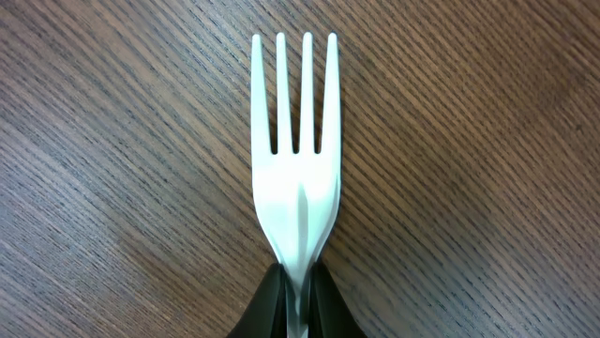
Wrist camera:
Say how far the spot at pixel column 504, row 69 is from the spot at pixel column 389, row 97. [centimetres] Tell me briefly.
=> ~3.6 cm
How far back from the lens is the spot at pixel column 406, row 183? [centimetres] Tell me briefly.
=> Maybe 9.7 cm.
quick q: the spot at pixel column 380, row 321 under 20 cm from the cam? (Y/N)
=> Y
